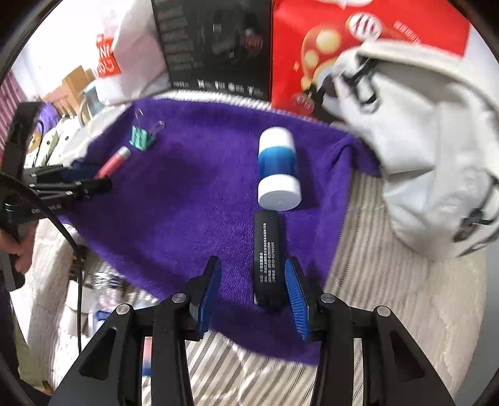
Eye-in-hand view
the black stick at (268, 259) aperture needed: 2.2 centimetres
